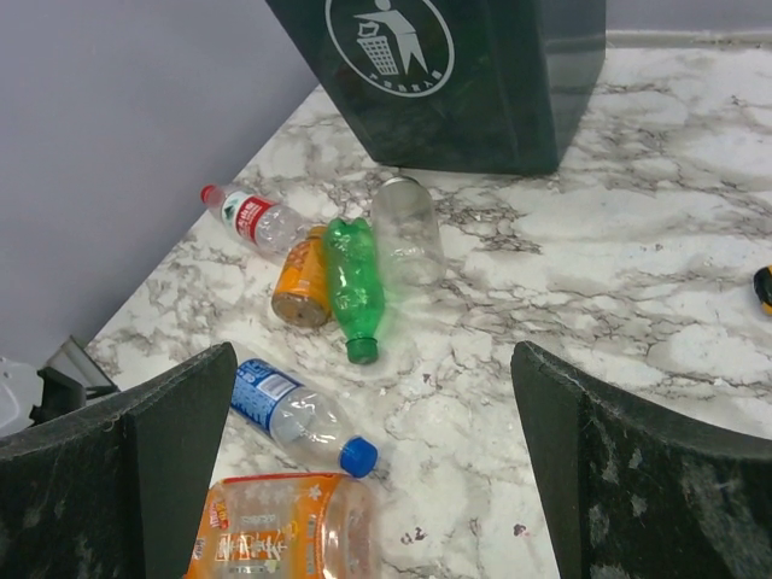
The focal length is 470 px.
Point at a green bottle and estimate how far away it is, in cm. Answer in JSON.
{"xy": [355, 288], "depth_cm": 47.9}
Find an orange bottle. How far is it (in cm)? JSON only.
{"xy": [274, 525], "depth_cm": 35.5}
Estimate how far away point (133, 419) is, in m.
0.092
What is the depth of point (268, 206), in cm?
60.5
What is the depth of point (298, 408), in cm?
42.2
